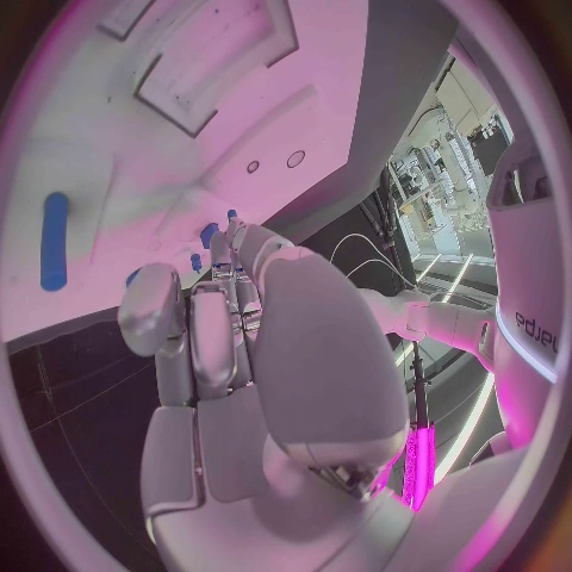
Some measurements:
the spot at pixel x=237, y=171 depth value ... 13.0 cm
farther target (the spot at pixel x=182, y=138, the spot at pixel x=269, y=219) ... the spot at pixel x=269, y=219
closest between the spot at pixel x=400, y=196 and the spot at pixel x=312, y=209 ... the spot at pixel x=312, y=209
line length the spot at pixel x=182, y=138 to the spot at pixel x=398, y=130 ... 32.5 cm
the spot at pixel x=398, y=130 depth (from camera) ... 18.7 cm
